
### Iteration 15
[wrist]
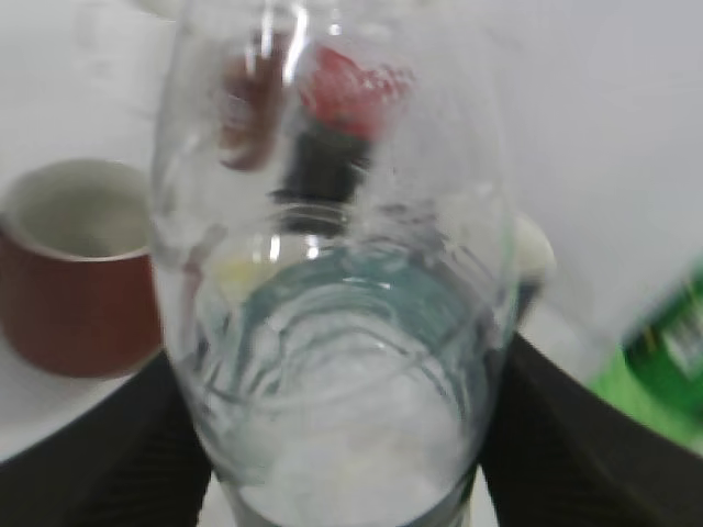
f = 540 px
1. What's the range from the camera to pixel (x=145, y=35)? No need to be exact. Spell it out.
Fifty-three centimetres

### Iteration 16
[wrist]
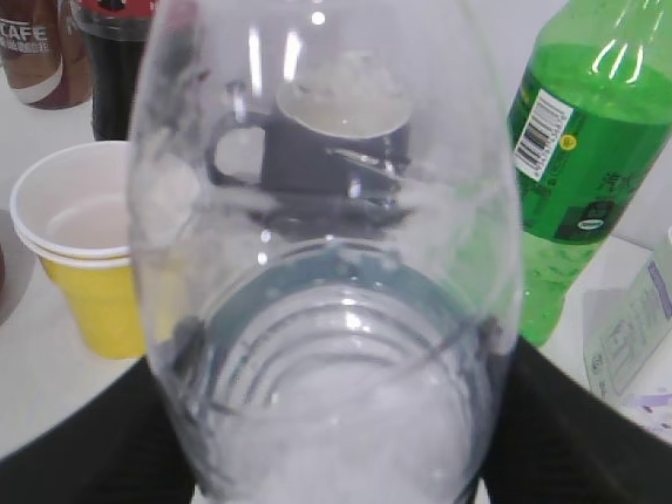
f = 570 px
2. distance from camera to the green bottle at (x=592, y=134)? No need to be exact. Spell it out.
Twenty centimetres
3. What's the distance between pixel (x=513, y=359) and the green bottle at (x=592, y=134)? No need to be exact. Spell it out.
Fourteen centimetres
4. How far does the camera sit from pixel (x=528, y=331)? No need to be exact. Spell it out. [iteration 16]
Twenty-nine centimetres
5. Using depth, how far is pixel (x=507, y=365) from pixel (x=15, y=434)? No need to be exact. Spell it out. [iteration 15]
Twenty-four centimetres
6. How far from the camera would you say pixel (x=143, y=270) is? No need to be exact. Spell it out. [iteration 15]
Twenty-six centimetres
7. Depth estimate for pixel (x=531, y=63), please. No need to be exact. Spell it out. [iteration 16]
Twenty-two centimetres
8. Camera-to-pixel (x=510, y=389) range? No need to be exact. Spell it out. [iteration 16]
Nine centimetres
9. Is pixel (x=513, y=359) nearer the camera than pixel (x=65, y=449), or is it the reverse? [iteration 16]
Pixel (x=65, y=449)
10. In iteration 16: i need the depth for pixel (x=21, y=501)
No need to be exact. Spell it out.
Six centimetres
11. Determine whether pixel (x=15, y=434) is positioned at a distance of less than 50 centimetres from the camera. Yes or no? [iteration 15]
Yes
